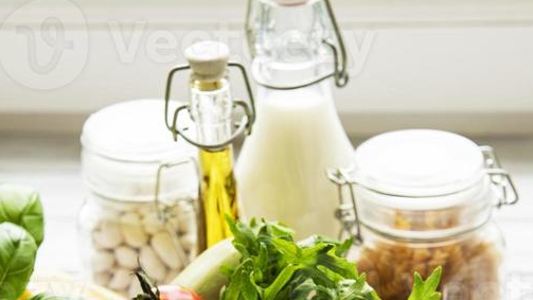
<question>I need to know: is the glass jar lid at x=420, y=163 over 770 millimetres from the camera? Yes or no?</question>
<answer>yes</answer>
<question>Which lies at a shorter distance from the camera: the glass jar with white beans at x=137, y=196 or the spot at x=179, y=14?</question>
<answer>The glass jar with white beans at x=137, y=196 is nearer the lens.</answer>
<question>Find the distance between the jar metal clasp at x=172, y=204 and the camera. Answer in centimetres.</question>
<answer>I'd estimate 108.5 centimetres.</answer>
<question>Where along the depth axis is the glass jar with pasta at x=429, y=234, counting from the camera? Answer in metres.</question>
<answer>Around 1.021 metres.</answer>
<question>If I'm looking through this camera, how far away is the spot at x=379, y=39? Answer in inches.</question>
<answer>Looks like 53.1 inches.</answer>
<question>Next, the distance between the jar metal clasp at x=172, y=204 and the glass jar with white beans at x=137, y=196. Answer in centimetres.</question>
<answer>approx 2.0 centimetres</answer>
